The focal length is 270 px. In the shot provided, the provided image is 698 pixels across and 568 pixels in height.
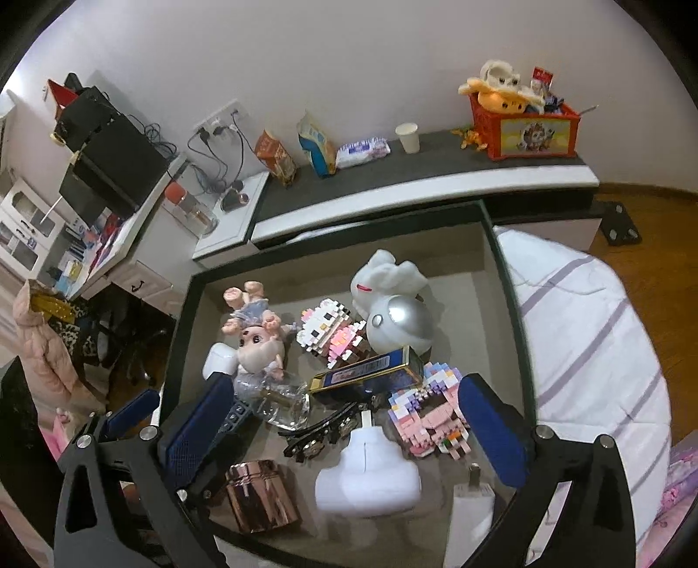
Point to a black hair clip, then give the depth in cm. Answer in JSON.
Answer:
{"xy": [323, 431], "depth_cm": 17.6}

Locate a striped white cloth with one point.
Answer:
[580,350]

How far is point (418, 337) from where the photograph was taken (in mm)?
159

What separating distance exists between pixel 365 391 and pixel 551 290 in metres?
0.16

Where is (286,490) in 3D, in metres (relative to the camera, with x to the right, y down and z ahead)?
(-0.045, 0.150, 0.170)

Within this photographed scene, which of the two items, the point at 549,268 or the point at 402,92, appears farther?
the point at 402,92

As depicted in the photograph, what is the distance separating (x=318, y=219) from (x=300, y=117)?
426 mm

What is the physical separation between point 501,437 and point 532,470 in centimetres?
2.0

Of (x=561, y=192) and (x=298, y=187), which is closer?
(x=561, y=192)

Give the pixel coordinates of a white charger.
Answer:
[473,503]

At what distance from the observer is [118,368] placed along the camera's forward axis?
1.62m

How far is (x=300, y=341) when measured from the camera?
0.20 metres

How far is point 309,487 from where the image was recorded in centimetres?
16.6

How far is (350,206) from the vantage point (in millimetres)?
757

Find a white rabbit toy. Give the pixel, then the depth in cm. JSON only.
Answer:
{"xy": [393, 302], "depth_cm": 16.3}

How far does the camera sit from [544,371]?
143 mm

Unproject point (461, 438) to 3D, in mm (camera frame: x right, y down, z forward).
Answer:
(71, 83, 135)

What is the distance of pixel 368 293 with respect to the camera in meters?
0.17

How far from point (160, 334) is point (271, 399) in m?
1.75

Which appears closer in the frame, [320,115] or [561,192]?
[561,192]

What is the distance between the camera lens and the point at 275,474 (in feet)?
0.53

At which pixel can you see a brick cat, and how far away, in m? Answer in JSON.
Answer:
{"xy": [330, 332], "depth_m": 0.193}
